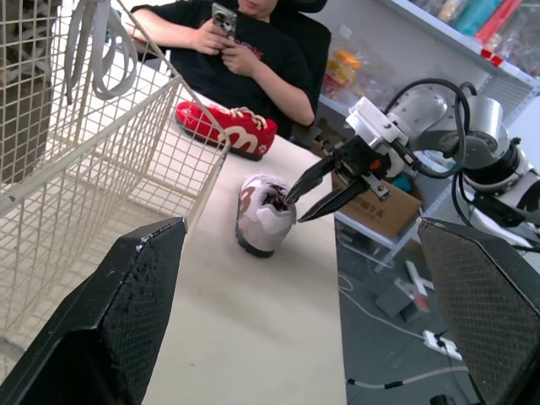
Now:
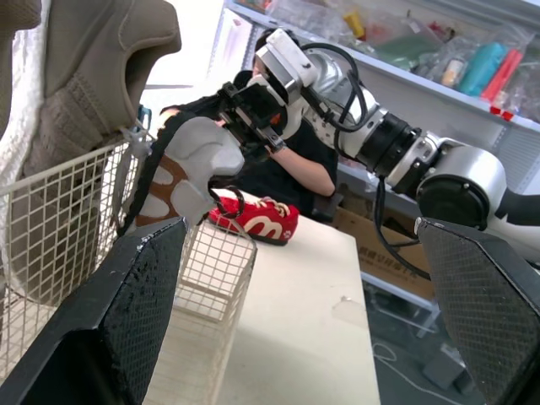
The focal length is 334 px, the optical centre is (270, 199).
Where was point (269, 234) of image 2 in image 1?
[243, 147]
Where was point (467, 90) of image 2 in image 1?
[462, 28]
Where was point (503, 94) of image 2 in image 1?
[497, 36]
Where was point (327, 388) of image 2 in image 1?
[290, 291]
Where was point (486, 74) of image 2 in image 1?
[485, 12]
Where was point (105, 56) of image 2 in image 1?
out of view
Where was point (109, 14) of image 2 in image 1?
out of view
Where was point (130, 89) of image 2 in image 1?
out of view
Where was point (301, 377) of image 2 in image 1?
[266, 279]
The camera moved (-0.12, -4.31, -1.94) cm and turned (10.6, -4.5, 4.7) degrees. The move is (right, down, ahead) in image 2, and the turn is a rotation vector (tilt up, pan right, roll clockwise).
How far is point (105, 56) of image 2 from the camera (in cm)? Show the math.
Match in image 1: out of view, so can't triangulate
Estimated depth ≈ 21.6 cm
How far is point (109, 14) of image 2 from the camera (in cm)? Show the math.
Match in image 1: out of view, so can't triangulate
Estimated depth ≈ 21.4 cm
